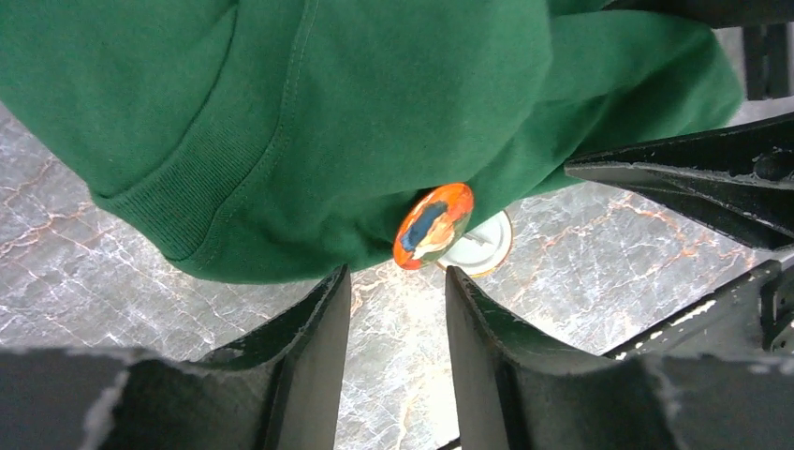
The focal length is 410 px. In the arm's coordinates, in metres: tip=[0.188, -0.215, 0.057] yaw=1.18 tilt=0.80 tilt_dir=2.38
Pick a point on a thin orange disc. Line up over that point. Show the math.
Thin orange disc: at (431, 232)
Spot straight below the gripper: (379, 263)
Offset right in the picture ≈ 0.018 m
Offset up in the picture ≈ 0.014 m
Picture right, in the arm's axes = (cos(yaw), sin(yaw)) = (cos(1.18), sin(1.18)) = (0.381, 0.925)
Picture up, in the arm's axes = (-sin(yaw), cos(yaw)) = (-0.925, 0.381)
Move = offset right · picture right + offset up · picture up = 0.018 · (0.381, 0.925) + 0.014 · (-0.925, 0.381) = (-0.006, 0.022) m
Target = tip + move = (0.188, -0.215) + (-0.006, 0.022) = (0.182, -0.193) m
Length of the move = √((-0.006)² + 0.022²) = 0.023 m
Lined up before moving (within 0.02 m)? 0.023 ≥ 0.02, so no
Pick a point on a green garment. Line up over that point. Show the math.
Green garment: at (257, 122)
Spot straight below the gripper: (379, 263)
Offset right in the picture ≈ -0.046 m
Offset up in the picture ≈ 0.054 m
Picture right, in the arm's axes = (cos(yaw), sin(yaw)) = (cos(1.18), sin(1.18)) = (0.381, 0.925)
Picture up, in the arm's axes = (-sin(yaw), cos(yaw)) = (-0.925, 0.381)
Move = offset right · picture right + offset up · picture up = -0.046 · (0.381, 0.925) + 0.054 · (-0.925, 0.381) = (-0.067, -0.022) m
Target = tip + move = (0.188, -0.215) + (-0.067, -0.022) = (0.121, -0.237) m
Length of the move = √((-0.067)² + (-0.022)²) = 0.071 m
Lined up before moving (within 0.02 m)? 0.071 ≥ 0.02, so no
